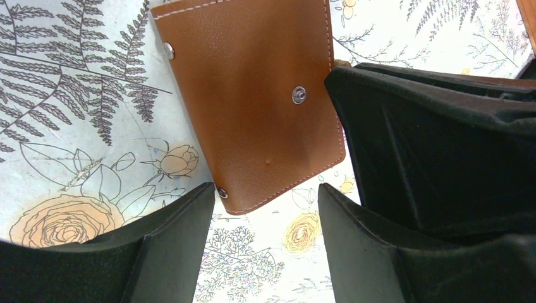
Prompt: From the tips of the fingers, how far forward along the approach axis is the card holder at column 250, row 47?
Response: Roughly 1.2 in.

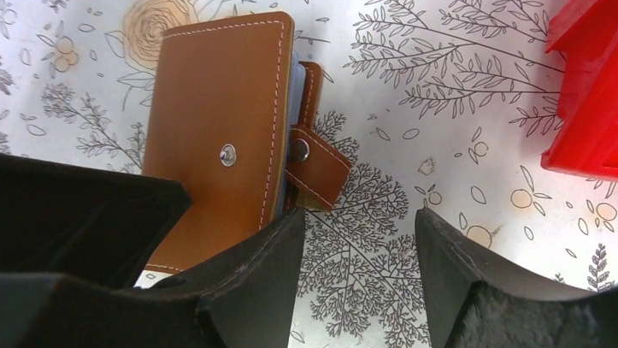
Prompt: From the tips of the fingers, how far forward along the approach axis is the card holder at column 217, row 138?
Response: Roughly 0.7 in.

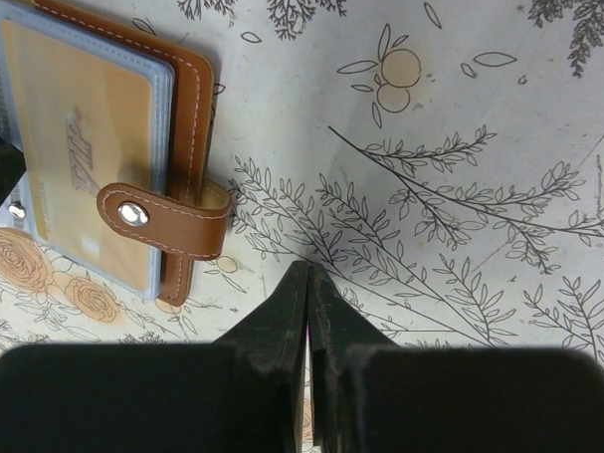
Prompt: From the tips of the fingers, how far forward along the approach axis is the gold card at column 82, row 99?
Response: Roughly 1.2 in.

